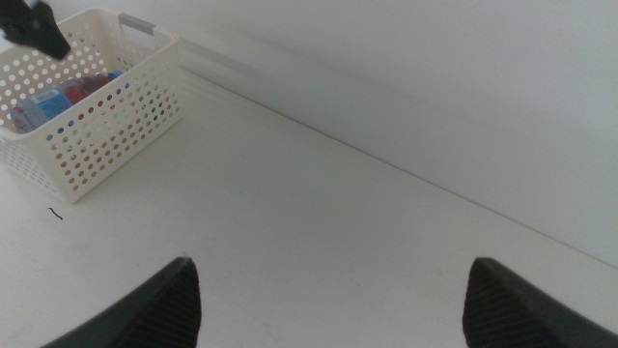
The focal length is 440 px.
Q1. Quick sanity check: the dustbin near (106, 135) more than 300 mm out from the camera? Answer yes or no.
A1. Yes

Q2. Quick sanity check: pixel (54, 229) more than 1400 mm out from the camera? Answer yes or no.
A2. No

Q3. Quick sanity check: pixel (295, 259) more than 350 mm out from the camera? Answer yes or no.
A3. Yes

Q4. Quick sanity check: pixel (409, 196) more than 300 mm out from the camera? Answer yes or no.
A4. Yes

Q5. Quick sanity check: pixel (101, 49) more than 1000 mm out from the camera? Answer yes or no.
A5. No

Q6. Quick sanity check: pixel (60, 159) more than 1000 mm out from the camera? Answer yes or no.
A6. No

